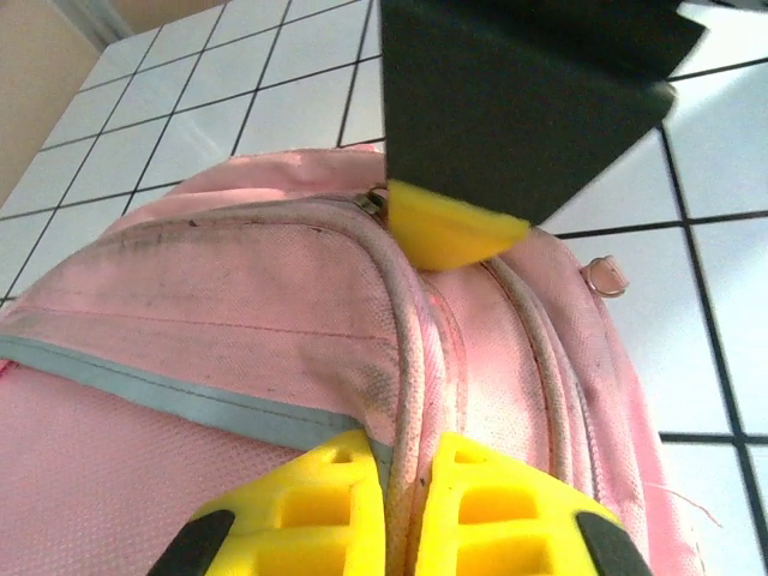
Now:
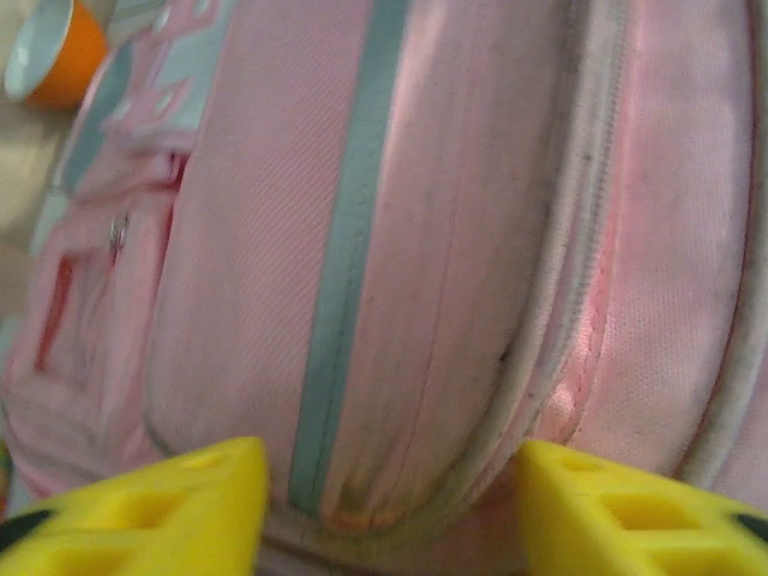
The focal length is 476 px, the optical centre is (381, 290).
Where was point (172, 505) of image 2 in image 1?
on the gripper
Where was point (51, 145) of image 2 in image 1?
out of view
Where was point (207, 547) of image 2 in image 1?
on the gripper
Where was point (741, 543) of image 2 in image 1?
on the gripper
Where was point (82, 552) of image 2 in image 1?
on the gripper
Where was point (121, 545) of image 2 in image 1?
on the gripper
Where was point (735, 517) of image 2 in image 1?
on the gripper
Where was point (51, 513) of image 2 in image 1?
on the gripper
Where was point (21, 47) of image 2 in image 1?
out of view
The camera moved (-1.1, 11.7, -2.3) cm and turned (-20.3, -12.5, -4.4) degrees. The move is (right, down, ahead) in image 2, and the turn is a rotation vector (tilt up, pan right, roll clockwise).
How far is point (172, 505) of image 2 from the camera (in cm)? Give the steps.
In image 1: it moves with the camera, so can't triangulate
Estimated depth ≈ 7.2 cm
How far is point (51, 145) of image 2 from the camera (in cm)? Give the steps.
In image 1: out of view, so can't triangulate
Estimated depth ≈ 50.5 cm
